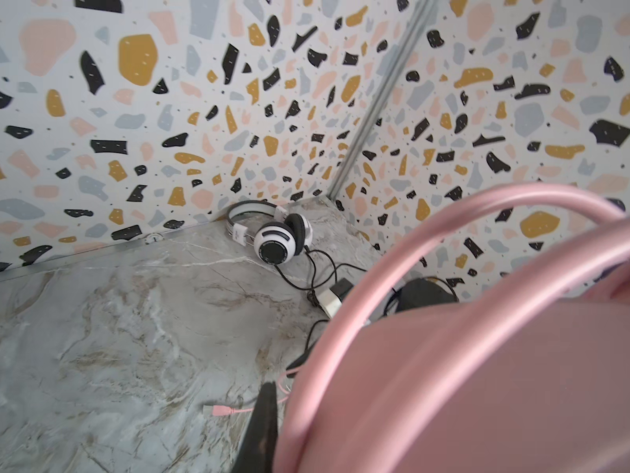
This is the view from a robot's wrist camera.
[INFO] Distance (the surface at (282, 95), the plug near (219, 409)): 58.3 centimeters
[INFO] the surface at (75, 104)–the surface at (463, 168) distance: 80.7 centimeters
[INFO] distance camera to the plug near (219, 409): 40.7 centimeters
[INFO] nearest to cam (the surface at (282, 95)|the surface at (75, 104)): the surface at (75, 104)
[INFO] viewer distance to the surface at (307, 99): 64.1 centimeters
[INFO] measured distance the surface at (476, 55) to the surface at (328, 364): 81.0 centimeters
